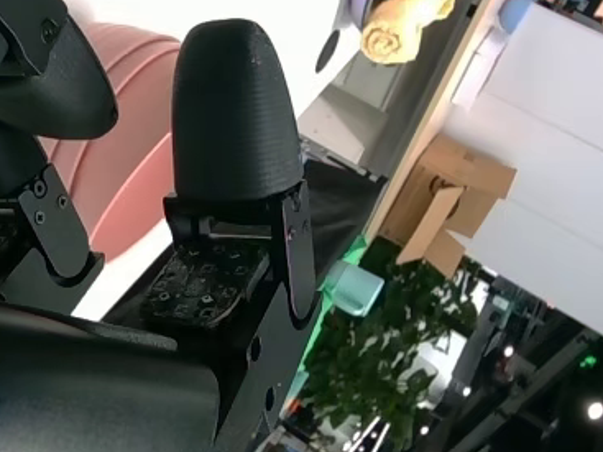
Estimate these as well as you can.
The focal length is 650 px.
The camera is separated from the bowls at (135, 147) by 26.7 centimeters.
